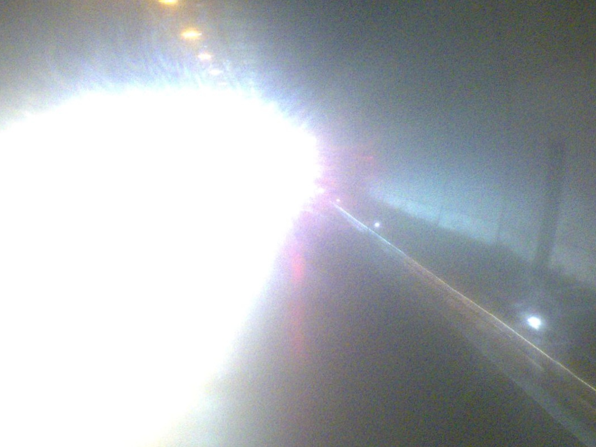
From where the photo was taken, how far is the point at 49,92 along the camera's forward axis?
2144 centimetres

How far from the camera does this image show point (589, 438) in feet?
35.4

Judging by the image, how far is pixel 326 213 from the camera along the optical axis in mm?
39426

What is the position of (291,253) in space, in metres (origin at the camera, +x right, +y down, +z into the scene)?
(-0.13, 0.60, 39.53)

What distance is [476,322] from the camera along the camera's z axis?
59.8 feet

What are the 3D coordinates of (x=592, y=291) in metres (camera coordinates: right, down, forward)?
(3.06, 0.70, 20.21)

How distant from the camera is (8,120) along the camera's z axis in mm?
21523

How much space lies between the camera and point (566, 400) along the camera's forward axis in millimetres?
12603

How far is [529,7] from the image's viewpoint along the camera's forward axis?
2647 centimetres

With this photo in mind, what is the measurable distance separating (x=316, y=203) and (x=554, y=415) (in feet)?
91.0

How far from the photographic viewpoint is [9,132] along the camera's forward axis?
2152 cm

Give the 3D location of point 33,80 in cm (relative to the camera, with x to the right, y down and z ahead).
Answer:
(-295, -158, 2171)

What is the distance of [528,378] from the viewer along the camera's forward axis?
1386 centimetres
